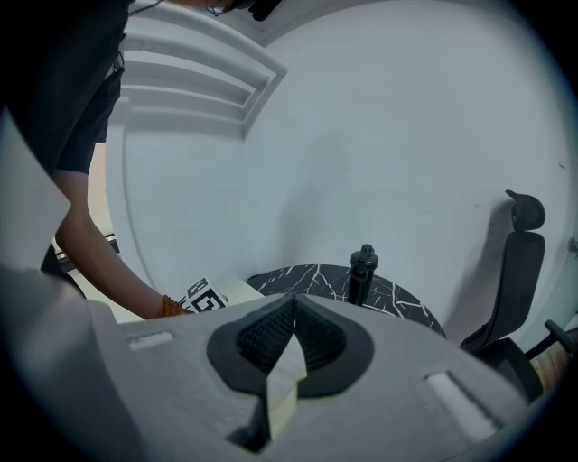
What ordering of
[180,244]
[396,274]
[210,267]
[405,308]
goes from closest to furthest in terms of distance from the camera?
[405,308] < [396,274] < [180,244] < [210,267]

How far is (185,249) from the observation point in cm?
86.7

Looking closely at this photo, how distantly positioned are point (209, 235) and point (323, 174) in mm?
965

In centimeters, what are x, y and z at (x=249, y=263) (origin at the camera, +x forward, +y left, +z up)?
(137.9, 42.7, -35.8)

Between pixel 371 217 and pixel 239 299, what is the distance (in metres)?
0.764

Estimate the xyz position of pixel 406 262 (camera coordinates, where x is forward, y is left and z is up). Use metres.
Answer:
(0.622, -0.655, -0.182)

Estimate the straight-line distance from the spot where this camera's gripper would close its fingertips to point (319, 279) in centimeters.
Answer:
55.7

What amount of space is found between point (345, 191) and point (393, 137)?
0.391 metres

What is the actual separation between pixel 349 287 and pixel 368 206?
1.529ft

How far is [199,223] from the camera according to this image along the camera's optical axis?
3.053 feet

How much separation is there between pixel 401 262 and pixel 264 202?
3.515 ft

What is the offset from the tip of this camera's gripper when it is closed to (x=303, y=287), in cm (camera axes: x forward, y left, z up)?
(45.8, -6.6, -19.7)

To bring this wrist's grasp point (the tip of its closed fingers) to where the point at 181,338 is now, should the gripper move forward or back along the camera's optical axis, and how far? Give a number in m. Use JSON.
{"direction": "back", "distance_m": 0.061}

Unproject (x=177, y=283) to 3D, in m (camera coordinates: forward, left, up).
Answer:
(0.828, 0.862, -0.413)

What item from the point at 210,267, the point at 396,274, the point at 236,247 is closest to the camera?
the point at 396,274

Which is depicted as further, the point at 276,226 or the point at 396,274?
the point at 276,226

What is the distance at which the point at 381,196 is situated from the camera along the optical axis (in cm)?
63.5

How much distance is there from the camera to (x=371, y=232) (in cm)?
71.3

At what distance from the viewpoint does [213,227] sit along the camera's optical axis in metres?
1.030

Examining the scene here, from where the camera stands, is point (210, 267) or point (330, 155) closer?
point (330, 155)

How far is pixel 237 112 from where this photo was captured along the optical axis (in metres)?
0.963

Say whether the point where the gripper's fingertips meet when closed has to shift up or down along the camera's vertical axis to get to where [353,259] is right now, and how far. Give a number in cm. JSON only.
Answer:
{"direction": "down", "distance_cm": 4.4}

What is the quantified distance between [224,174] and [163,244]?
2.329 ft

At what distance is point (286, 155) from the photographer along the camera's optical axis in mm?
891

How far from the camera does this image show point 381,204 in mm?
646

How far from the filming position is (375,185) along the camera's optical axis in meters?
0.639

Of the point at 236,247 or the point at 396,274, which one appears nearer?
the point at 396,274
